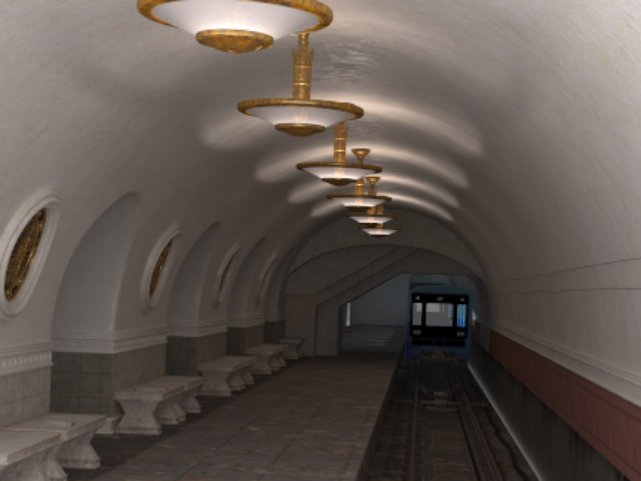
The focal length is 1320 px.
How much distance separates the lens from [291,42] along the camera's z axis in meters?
11.6

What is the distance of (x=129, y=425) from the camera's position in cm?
1619

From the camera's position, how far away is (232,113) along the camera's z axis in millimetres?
14543

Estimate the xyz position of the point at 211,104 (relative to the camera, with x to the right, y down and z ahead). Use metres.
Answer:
(-1.11, -1.39, 13.60)

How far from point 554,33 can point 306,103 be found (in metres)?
2.60

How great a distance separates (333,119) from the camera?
10354 mm

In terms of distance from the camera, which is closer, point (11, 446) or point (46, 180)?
point (11, 446)

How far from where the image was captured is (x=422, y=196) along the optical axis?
27.7 m

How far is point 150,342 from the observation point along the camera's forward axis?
60.1ft

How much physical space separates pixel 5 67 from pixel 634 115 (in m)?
4.17

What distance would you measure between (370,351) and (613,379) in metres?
28.2

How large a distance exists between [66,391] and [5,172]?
6.14 m

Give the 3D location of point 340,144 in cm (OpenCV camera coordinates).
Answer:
(24, -111, 1530)

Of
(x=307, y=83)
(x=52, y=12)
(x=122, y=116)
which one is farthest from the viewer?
(x=122, y=116)

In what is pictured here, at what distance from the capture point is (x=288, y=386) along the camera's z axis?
24.7m

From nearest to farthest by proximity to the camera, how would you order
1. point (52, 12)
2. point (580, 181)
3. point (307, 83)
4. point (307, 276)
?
point (52, 12)
point (307, 83)
point (580, 181)
point (307, 276)

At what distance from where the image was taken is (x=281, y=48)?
38.8 ft

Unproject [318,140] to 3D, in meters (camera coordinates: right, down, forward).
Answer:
(-0.03, -1.41, 18.65)

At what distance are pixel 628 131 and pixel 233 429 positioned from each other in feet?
32.0

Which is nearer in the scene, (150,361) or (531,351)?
(150,361)

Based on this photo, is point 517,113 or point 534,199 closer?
point 517,113

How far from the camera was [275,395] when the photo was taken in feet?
73.9

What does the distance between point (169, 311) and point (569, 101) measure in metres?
13.8
